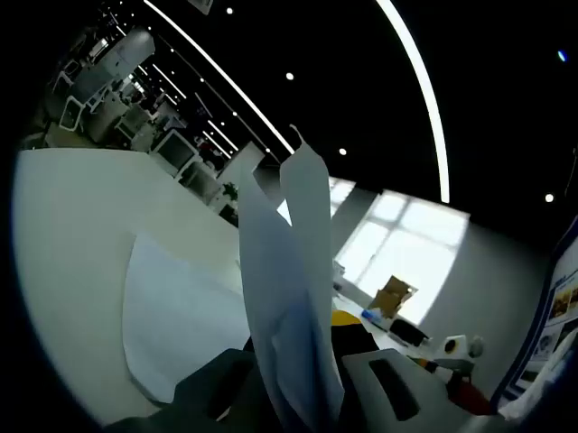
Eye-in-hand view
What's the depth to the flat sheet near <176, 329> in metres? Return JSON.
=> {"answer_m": 0.11}
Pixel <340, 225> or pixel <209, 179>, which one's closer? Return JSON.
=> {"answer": "pixel <209, 179>"}
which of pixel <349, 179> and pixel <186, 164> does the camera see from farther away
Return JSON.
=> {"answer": "pixel <349, 179>"}
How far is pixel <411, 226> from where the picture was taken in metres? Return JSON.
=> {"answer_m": 2.70}
